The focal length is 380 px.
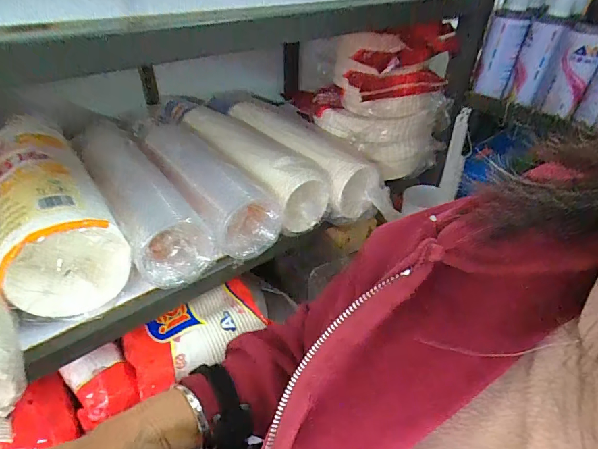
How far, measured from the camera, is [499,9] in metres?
0.634

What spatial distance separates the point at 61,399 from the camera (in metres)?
0.498

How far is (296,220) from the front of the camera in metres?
0.555

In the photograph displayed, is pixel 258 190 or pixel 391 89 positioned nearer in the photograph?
pixel 258 190

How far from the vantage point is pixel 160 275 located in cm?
48.1

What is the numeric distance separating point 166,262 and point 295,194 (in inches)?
7.64

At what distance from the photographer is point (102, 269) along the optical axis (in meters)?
0.478

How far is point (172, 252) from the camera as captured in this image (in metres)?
0.513

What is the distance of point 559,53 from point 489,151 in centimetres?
18.0

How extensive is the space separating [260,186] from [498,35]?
19.25 inches

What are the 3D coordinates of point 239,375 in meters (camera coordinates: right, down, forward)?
(-0.058, 0.147, 0.371)

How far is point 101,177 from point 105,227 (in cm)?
19.4

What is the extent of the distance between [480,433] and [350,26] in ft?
1.424

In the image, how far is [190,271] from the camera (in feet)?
1.624

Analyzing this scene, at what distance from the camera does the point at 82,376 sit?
49.5 cm

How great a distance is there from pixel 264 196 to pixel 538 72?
509 mm

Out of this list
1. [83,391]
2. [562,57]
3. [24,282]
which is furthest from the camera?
[562,57]

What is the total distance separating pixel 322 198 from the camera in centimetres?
55.9

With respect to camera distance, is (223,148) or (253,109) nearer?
(223,148)

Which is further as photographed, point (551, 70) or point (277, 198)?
point (551, 70)

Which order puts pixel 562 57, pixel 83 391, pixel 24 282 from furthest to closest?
pixel 562 57 > pixel 83 391 > pixel 24 282

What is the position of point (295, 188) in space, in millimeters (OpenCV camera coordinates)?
(-5, -49, 524)

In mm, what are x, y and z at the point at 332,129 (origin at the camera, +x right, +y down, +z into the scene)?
(58, -163, 661)
